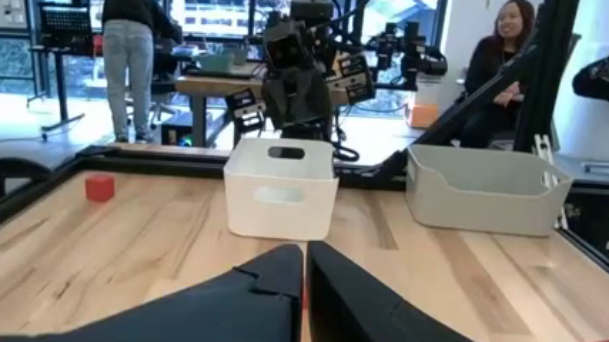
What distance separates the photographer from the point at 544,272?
54.7 centimetres

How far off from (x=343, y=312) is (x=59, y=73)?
4.775 m

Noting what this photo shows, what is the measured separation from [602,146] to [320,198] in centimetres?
416.9

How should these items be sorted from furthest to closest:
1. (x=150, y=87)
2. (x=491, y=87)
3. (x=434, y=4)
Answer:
1. (x=434, y=4)
2. (x=150, y=87)
3. (x=491, y=87)

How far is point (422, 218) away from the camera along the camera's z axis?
2.121ft

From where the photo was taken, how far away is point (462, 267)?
544 mm

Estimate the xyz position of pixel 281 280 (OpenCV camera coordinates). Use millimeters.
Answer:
(-4, 20, 83)

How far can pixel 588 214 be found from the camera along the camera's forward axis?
31.29 inches

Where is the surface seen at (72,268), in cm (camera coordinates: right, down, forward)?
(-24.3, 10.2, 45.6)

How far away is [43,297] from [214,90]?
1.698 m

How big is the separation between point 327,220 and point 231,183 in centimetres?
12.4

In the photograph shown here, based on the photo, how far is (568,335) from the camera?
0.436 meters

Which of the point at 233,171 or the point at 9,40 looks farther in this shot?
the point at 9,40

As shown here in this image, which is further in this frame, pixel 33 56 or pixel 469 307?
pixel 33 56

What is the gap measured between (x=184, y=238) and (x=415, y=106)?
3720mm

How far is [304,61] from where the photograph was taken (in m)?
0.581

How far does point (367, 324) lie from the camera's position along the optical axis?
0.067m

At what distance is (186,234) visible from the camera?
1.832ft

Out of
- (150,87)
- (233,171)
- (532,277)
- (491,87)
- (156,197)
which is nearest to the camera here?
(532,277)

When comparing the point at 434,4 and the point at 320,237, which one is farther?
the point at 434,4

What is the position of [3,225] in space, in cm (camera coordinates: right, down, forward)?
(-37.0, 6.7, 52.9)

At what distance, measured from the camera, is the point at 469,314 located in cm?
45.5

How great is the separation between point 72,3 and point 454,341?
4.330 m
